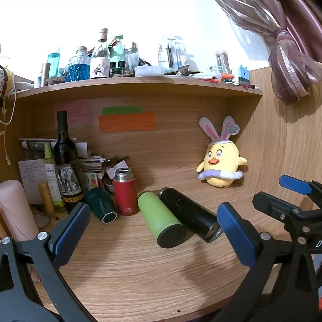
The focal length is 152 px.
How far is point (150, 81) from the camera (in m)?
0.31
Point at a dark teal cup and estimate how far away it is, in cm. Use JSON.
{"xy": [101, 206], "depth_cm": 35.8}
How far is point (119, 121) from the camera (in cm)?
52.7
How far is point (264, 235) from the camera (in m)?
0.06
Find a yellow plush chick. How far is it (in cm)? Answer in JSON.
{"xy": [220, 166], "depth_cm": 49.8}
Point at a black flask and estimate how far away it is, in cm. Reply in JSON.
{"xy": [188, 217], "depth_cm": 31.7}
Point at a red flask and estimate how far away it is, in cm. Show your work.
Position in the image: (125, 192)
Endpoints: (114, 192), (136, 190)
Size in the image = √((136 − 114)² + (192 − 190)²) = 22 px
True size ≈ 6.0 cm
Distance = focal length × true size / size in the image = 152 × 6.0 / 22 = 41.5 cm
